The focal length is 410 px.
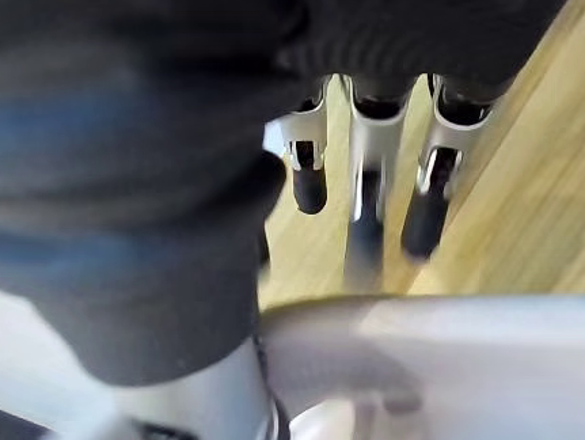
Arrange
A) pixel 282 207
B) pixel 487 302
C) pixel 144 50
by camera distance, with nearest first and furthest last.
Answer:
1. pixel 144 50
2. pixel 487 302
3. pixel 282 207

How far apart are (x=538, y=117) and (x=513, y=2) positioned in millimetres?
90

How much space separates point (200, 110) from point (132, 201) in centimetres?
1.3

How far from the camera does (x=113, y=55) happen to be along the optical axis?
0.137 feet

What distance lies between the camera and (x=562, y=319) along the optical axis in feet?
0.367

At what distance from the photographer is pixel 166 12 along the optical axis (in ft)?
0.140

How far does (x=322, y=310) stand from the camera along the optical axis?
125 mm

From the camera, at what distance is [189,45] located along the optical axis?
4.5 centimetres

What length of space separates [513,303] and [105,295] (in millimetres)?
115

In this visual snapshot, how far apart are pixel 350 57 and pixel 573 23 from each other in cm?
10.8

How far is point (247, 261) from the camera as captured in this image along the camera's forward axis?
2.40 inches

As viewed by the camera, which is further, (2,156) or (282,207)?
(282,207)

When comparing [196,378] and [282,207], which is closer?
[196,378]

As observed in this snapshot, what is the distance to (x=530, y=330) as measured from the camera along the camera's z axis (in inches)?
4.47

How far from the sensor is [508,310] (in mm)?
118

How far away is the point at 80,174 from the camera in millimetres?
46

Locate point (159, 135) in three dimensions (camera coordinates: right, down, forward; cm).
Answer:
(-1.4, -0.9, 4.6)

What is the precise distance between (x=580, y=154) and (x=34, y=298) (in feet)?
0.498

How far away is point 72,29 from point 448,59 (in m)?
0.055

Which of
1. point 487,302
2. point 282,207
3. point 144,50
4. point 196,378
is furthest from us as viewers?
point 282,207

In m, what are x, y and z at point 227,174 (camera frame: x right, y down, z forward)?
(-0.008, -0.006, 0.055)

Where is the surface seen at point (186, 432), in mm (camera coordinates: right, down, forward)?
(-18, 36, 70)
